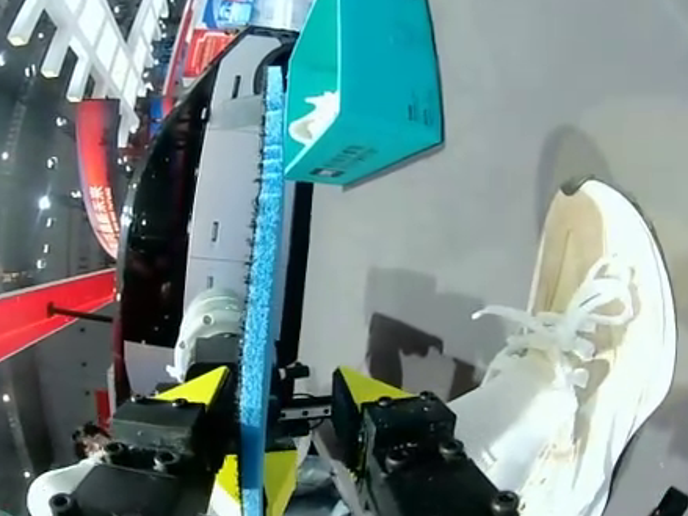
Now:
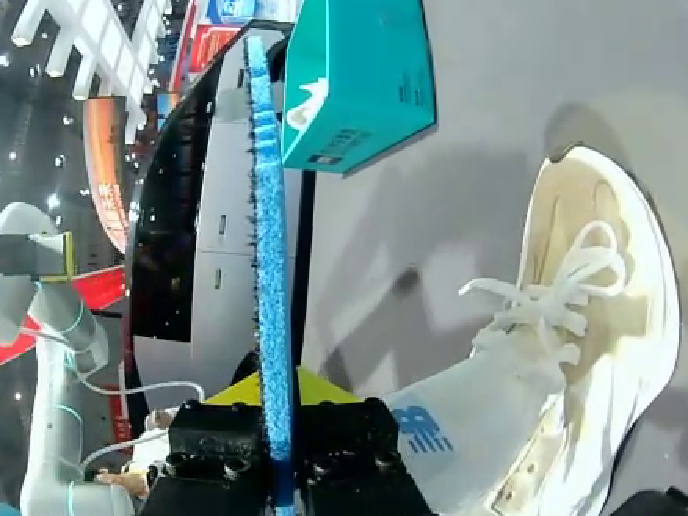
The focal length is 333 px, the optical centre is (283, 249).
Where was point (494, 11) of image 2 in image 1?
[507, 35]
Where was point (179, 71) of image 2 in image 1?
[173, 75]
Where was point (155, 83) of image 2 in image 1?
[149, 87]
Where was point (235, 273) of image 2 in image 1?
[227, 281]
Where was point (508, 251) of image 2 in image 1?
[513, 273]
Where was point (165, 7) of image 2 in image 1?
[161, 10]
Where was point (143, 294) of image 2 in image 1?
[133, 298]
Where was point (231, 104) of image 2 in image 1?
[226, 111]
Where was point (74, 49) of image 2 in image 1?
[70, 50]
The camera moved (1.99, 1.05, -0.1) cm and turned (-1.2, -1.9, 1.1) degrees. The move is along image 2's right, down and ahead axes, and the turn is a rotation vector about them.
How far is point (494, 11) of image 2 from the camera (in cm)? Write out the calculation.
Match in image 1: (507, 35)
Lens distortion: too large to triangulate
Depth: about 21.2 cm
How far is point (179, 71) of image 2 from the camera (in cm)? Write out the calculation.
Match in image 1: (173, 75)
Lens distortion: too large to triangulate
Depth: about 627.1 cm
